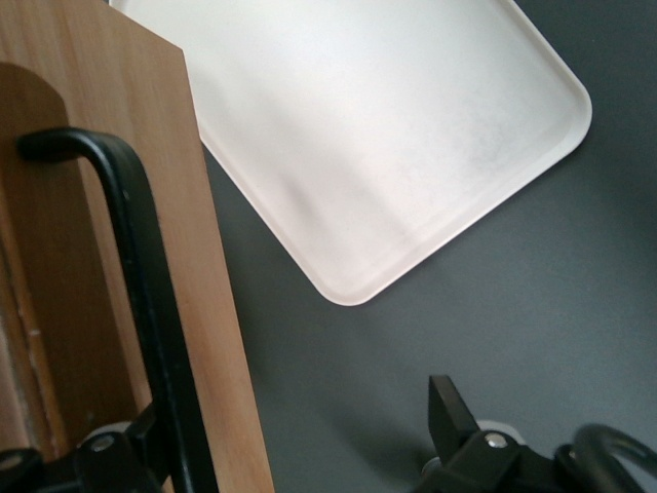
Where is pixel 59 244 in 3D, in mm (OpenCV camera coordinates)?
(-86, -1, 123)

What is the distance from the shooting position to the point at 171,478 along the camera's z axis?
0.372 ft

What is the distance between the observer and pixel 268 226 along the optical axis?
0.381 meters

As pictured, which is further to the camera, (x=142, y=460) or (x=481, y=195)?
(x=481, y=195)

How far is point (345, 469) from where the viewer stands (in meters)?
0.407

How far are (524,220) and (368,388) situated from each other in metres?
0.212

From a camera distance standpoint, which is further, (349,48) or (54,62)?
(349,48)

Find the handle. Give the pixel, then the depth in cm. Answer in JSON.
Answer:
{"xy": [139, 276], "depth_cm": 10.7}

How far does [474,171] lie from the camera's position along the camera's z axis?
329 millimetres

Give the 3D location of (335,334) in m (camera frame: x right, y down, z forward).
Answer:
(0.002, 0.085, 0.385)

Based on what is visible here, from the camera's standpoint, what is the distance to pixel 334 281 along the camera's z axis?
1.224ft

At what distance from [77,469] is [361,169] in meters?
0.298

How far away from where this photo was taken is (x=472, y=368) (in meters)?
0.359

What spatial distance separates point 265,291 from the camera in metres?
0.395

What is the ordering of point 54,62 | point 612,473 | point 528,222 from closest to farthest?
point 612,473, point 54,62, point 528,222

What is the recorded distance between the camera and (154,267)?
0.111m

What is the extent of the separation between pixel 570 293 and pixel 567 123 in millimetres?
138

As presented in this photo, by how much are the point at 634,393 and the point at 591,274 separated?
10.9 centimetres
